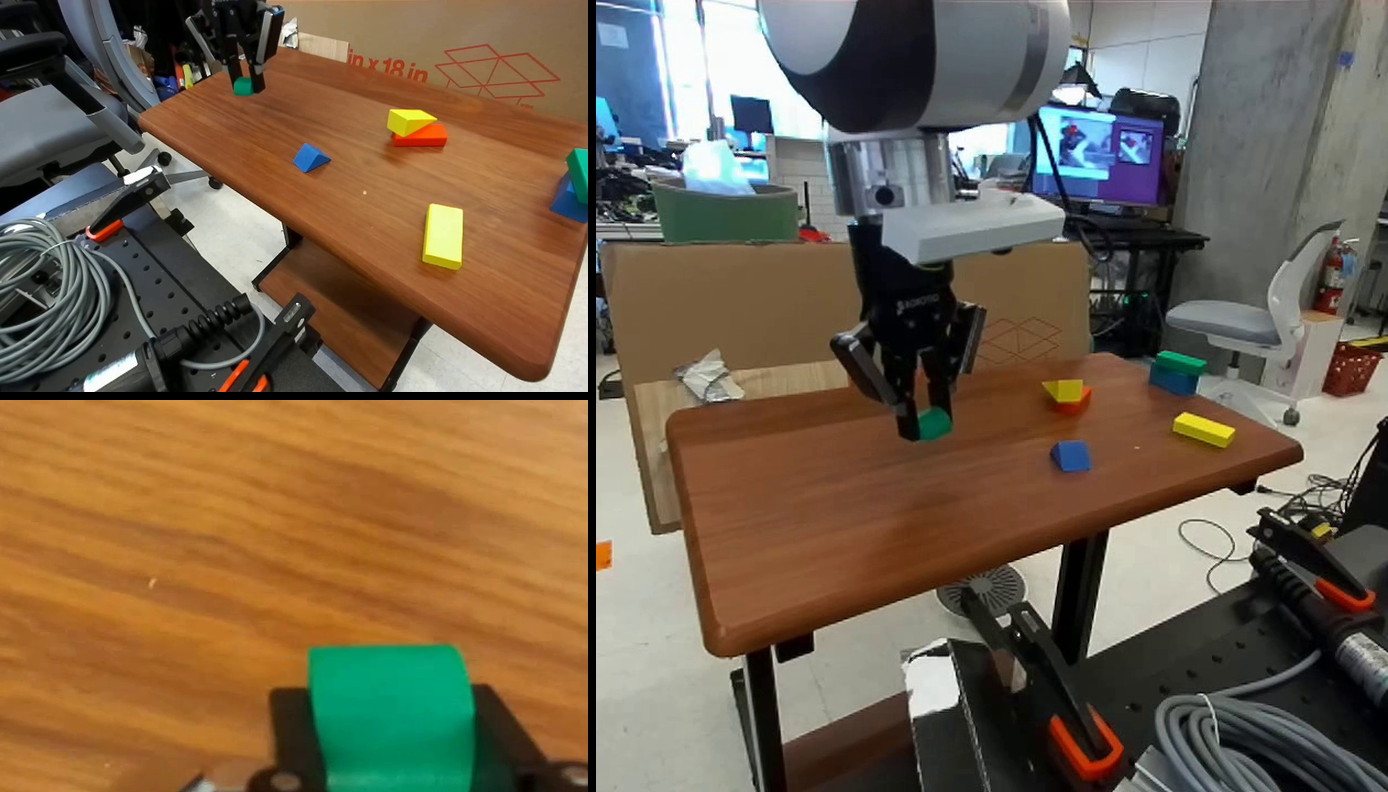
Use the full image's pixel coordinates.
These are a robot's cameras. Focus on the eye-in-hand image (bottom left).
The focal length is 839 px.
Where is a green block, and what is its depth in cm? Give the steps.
Location: (391, 732)
Edge pixels: (317, 733), (474, 731)
Size in pixels = √((474 - 317)² + (733 - 731)²) = 157 px
Actual size ≈ 2.9 cm
Depth = focal length · actual size / size in pixels = 839 · 2.9 / 157 = 15.5 cm
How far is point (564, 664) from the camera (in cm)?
21.1
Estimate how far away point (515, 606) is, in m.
0.209
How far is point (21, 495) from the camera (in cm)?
21.5
